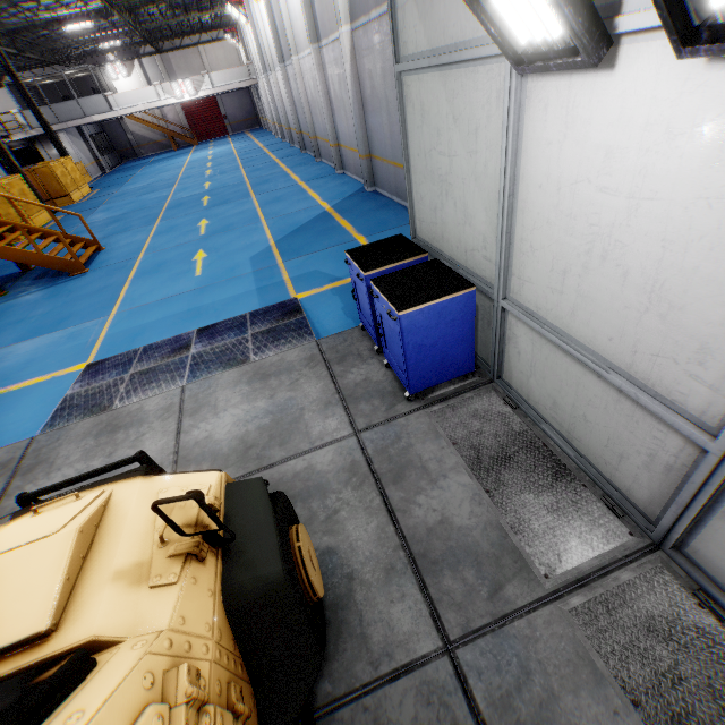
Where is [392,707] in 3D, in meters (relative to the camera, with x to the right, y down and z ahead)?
(0.18, 2.09, 2.20)

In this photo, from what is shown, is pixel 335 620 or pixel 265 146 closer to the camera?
pixel 335 620

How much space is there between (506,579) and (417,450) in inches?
51.4

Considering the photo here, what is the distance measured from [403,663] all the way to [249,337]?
4891 millimetres

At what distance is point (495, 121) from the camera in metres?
2.77

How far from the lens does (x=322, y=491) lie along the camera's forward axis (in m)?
3.44

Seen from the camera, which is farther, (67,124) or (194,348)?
(67,124)

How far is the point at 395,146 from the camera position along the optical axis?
9.51 metres

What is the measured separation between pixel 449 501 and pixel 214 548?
1991 mm

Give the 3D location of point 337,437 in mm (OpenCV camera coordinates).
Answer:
(-275, 813, 3912)

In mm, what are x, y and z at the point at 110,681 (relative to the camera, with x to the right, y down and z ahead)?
(-803, 1015, 1154)

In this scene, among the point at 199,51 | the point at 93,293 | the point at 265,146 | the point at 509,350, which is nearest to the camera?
the point at 509,350

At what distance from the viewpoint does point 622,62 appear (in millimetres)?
1800

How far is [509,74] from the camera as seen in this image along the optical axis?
243 centimetres

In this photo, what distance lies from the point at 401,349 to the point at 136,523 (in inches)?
101

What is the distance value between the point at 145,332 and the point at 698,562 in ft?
27.1

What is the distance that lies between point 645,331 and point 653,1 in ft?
5.10

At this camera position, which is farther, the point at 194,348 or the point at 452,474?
the point at 194,348

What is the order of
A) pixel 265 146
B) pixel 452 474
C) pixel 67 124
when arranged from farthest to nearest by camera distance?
pixel 67 124, pixel 265 146, pixel 452 474

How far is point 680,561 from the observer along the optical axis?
246cm

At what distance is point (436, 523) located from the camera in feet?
9.86

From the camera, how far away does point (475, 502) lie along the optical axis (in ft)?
10.1

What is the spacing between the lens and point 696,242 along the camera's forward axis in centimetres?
176
